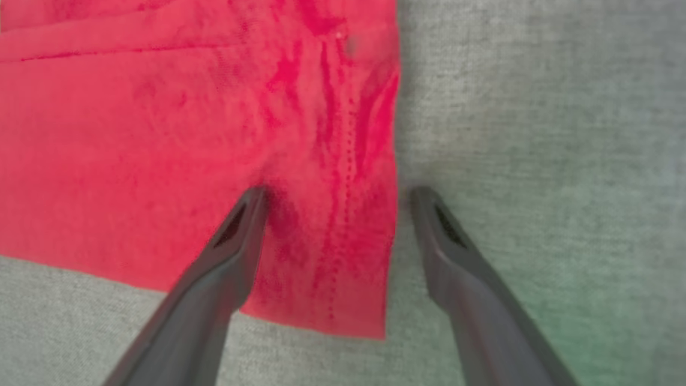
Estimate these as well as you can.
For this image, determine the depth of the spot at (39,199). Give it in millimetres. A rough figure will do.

131 mm

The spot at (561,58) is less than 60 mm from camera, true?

no

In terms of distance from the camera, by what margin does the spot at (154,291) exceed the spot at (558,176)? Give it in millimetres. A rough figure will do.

41 mm

